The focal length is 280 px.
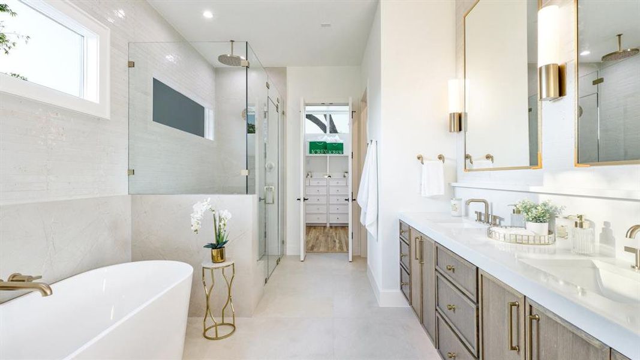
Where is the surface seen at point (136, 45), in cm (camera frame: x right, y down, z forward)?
(-161, -118, 244)

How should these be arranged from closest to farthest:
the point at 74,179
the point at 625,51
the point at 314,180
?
the point at 625,51 < the point at 74,179 < the point at 314,180

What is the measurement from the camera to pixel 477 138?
2248 mm

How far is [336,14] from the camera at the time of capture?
287cm

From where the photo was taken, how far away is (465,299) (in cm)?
134

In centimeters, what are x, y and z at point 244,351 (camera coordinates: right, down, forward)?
(-53, 120, 194)

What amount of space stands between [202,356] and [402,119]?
2.44 m

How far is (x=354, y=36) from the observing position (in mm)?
3338

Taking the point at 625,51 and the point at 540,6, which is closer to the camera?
the point at 625,51

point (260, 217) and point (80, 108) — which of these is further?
point (260, 217)

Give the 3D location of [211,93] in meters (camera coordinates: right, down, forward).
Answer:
(-1.01, -0.81, 2.59)

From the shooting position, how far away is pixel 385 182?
2.57 metres

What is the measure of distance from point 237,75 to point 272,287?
7.22 feet

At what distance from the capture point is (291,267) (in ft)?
12.2

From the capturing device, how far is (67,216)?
5.97 ft

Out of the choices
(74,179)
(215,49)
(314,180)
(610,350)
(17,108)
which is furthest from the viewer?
(314,180)

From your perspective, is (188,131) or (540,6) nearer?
(540,6)

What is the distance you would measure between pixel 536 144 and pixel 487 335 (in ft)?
3.69

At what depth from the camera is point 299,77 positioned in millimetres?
4281

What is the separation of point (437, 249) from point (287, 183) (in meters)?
2.92

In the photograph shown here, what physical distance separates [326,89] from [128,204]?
3032mm

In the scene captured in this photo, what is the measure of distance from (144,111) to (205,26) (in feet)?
4.32

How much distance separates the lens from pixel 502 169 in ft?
6.33
